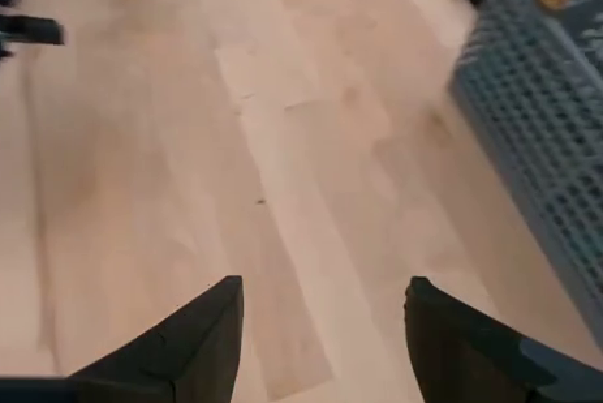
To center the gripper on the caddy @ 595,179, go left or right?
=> right
